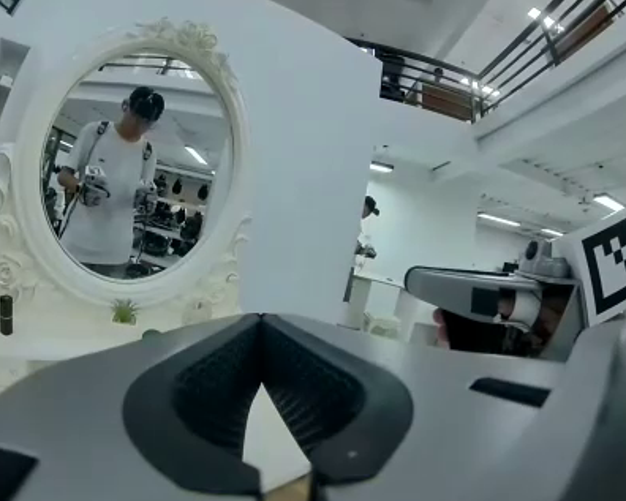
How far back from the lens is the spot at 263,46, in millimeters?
821 mm
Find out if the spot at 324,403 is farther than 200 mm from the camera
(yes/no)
no
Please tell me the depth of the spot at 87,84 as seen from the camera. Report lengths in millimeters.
270 mm
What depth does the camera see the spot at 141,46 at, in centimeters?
30.4 cm
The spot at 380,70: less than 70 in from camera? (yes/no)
yes
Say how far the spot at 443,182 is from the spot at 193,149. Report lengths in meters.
4.280 m
